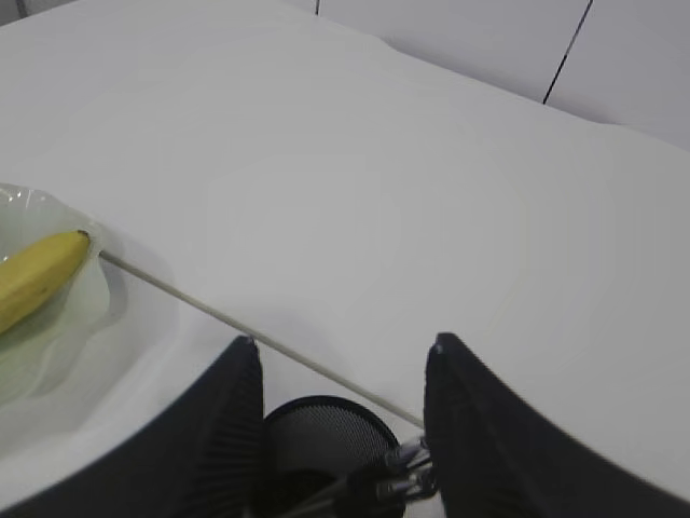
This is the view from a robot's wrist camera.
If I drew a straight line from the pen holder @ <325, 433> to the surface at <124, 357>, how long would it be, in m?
0.179 m
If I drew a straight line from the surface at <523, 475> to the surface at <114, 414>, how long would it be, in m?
0.363 m
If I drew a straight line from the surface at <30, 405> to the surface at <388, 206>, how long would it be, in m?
0.361 m
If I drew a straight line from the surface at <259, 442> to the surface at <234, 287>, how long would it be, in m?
0.357 m
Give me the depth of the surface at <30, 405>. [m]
0.364 m
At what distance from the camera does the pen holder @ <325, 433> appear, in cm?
31.1 cm
